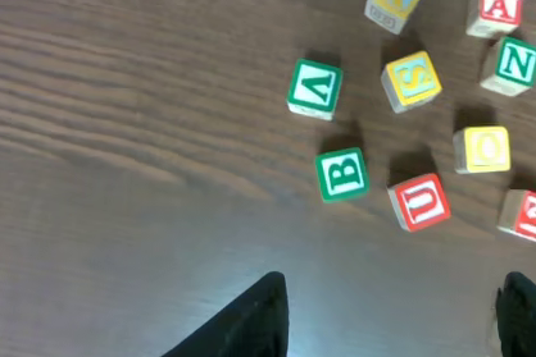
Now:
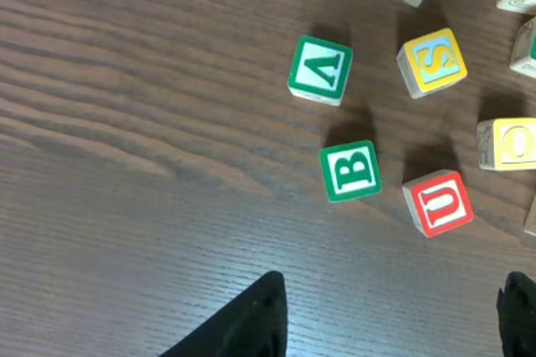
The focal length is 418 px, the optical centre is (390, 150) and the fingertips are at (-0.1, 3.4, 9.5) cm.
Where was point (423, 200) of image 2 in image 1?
[406, 198]
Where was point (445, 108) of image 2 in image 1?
[424, 120]
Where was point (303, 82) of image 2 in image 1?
[300, 98]
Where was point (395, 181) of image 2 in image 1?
[381, 184]
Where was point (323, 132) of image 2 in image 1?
[318, 143]
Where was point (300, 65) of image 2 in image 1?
[298, 84]
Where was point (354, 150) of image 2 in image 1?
[345, 156]
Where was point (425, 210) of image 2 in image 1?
[407, 208]
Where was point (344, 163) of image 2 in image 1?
[336, 168]
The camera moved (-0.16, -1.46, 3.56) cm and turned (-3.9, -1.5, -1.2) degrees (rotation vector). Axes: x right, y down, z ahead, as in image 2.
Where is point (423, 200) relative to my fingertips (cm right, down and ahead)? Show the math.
In image 1: (406, 198)
Lens distortion: small
With the camera's turn undone = (406, 198) rotated by (3.9, 1.5, 1.2) degrees = (416, 170)
Parallax in y = 170 − 200 = -30 px
Pixels from centre = 170 − 150 = 20 px
Depth = (focal length × move down − pixels from centre × move ahead) / parallax = (418 × (-1.46) − 20 × 3.56) / (-30) = (-610.28 − 71.2) / (-30) = -681.48 / (-30) = 22.7 cm
Right of the camera = (x − centre x) × depth / focal length = (423 − 390) × 22.7 / 418 = 1.8 cm
Down from the camera = (y − centre y) × depth / focal length = (200 − 150) × 22.7 / 418 = 2.7 cm
Offset = (right, down, depth) − fingertips = (1.8, 2.7, 22.7) − (-0.1, 3.4, 9.5) = (1.9, -0.7, 13.2) cm
Would the fingertips close on that exact spot? no
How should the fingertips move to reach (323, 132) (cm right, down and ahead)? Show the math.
In image 1: (318, 143)
Lens distortion: small
With the camera's turn undone = (318, 143) rotated by (3.9, 1.5, 1.2) degrees = (329, 113)
Parallax in y = 113 − 132 = -19 px
Pixels from centre = 113 − 150 = -37 px
Depth = (focal length × move down − pixels from centre × move ahead) / parallax = (418 × (-1.46) − (-37) × 3.56) / (-19) = (-610.28 − (-131.72)) / (-19) = -478.56 / (-19) = 25.2 cm
Right of the camera = (x − centre x) × depth / focal length = (323 − 390) × 25.2 / 418 = -4.0 cm
Down from the camera = (y − centre y) × depth / focal length = (132 − 150) × 25.2 / 418 = -1.1 cm
Offset = (right, down, depth) − fingertips = (-4.0, -1.1, 25.2) − (-0.1, 3.4, 9.5) = (-3.9, -4.5, 15.7) cm
Would the fingertips close on that exact spot? no
